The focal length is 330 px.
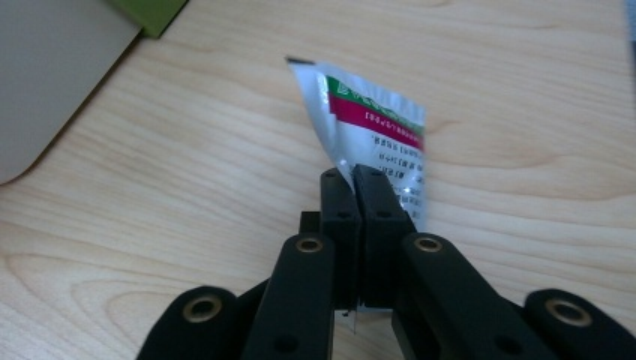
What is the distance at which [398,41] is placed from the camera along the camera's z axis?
0.19m

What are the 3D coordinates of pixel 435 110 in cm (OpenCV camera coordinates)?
(6.0, -3.5, 16.5)

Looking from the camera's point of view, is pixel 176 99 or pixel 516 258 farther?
pixel 176 99

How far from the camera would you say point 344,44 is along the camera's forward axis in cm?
18.5

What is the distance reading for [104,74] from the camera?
162mm

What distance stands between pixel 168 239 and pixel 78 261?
34 mm

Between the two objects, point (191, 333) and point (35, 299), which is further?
point (35, 299)

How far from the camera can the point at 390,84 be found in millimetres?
172

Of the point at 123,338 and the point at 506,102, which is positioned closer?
the point at 123,338

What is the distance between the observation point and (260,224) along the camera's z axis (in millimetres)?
135

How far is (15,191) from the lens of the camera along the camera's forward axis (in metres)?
0.14

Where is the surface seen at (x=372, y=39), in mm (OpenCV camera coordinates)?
(32, -81, 188)

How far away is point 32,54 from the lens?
0.419 ft

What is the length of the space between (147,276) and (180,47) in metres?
0.12

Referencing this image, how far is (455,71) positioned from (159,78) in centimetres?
15.8

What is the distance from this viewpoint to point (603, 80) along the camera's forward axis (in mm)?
179

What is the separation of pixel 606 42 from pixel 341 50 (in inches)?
6.27
